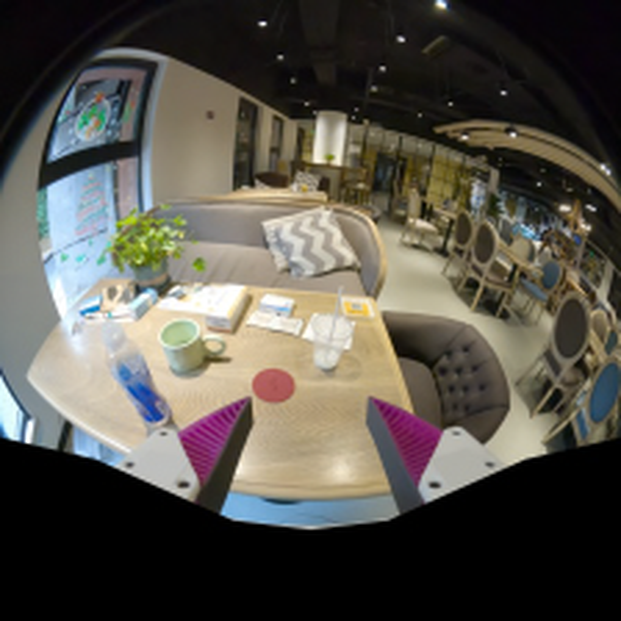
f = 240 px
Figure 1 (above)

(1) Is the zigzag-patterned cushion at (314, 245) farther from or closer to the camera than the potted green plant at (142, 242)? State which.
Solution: Farther.
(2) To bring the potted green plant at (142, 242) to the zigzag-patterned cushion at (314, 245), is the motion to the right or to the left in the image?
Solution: Right.
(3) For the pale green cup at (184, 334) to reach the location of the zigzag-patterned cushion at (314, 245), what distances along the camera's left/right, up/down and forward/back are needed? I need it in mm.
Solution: 325 millimeters to the right, 434 millimeters up, 859 millimeters forward.
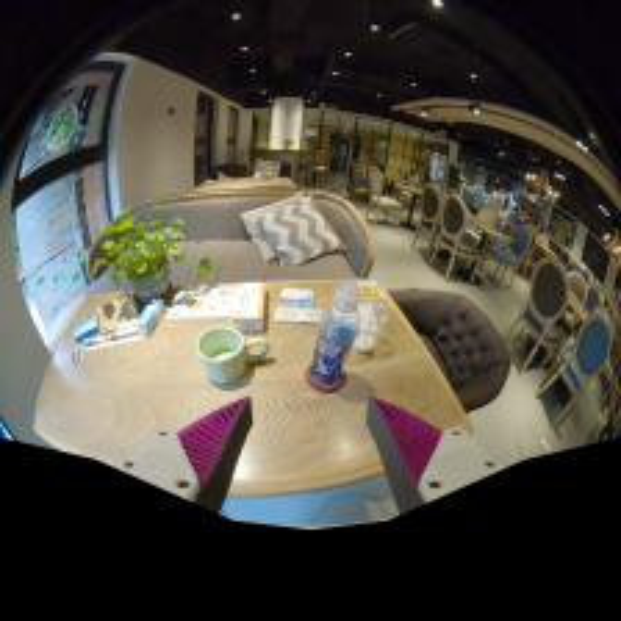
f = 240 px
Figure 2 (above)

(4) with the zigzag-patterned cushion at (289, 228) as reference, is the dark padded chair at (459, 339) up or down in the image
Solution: Down.
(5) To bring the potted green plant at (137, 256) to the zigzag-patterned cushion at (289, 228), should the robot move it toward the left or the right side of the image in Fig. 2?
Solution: Right.
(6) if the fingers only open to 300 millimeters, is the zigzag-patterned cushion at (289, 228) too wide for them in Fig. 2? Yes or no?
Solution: Yes.
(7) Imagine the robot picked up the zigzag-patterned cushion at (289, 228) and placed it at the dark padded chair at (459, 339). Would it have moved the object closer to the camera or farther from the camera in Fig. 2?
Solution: Closer.
